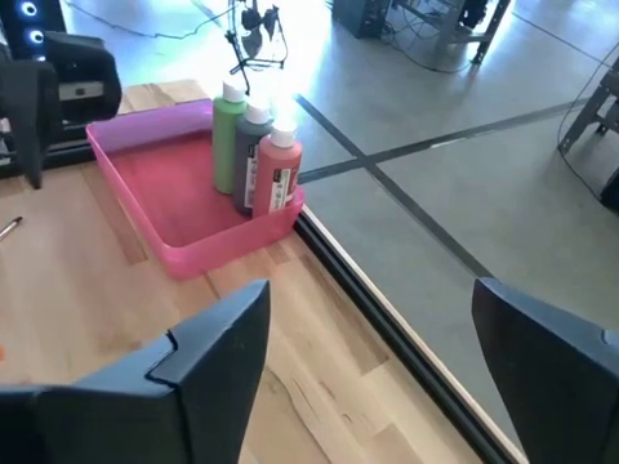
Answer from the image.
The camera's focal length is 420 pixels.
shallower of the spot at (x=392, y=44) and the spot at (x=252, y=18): The spot at (x=252, y=18)
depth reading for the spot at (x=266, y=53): 2.72 m
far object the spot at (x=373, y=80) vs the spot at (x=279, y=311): The spot at (x=373, y=80)
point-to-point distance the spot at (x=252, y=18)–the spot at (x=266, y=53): 0.42 m
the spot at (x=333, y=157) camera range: 2.16 m
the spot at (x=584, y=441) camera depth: 0.06 m
